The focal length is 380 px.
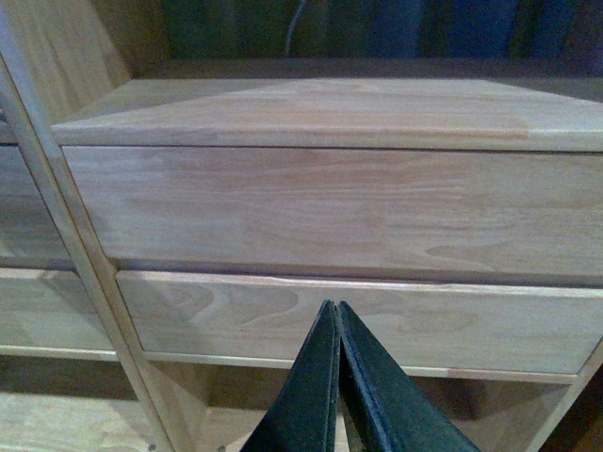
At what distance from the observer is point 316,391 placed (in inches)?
2.63

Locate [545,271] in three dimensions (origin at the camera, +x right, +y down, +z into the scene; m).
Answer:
(0.249, 0.042, 0.379)

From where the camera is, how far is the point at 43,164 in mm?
347

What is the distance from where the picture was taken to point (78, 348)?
52.2cm

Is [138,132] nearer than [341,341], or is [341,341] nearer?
[341,341]

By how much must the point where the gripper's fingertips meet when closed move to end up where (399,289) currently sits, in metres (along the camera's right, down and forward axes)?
(0.098, 0.042, 0.307)

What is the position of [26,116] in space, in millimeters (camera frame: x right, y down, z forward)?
(-238, -99, 322)

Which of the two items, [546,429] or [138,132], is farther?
[546,429]

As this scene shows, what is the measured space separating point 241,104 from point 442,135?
0.193m

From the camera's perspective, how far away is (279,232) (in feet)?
1.226

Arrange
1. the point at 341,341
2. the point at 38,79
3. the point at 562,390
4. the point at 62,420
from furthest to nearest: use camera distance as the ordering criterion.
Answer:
the point at 62,420 → the point at 562,390 → the point at 38,79 → the point at 341,341

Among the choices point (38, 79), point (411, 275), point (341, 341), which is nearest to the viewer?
point (341, 341)

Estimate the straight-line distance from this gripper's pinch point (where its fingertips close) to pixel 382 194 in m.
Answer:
0.253

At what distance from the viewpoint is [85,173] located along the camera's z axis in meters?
0.353

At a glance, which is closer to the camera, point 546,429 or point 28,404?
point 546,429

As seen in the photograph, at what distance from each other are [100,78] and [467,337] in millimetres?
506

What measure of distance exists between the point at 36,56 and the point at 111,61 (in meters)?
0.118

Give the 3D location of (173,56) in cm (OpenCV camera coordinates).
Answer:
(-20.3, -27.5, 59.1)

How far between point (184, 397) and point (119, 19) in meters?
0.630

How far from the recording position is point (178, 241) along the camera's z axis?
0.393m

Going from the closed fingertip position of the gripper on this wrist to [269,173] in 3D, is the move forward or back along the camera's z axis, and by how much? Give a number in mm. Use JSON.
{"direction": "forward", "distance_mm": 236}

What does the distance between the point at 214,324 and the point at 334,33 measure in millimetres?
520

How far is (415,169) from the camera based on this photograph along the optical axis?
322 mm

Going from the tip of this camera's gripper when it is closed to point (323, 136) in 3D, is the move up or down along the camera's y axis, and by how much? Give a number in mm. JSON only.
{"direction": "up", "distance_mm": 101}

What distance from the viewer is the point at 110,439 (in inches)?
31.44

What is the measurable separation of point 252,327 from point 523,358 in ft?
1.103

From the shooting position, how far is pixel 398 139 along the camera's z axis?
30.8 centimetres
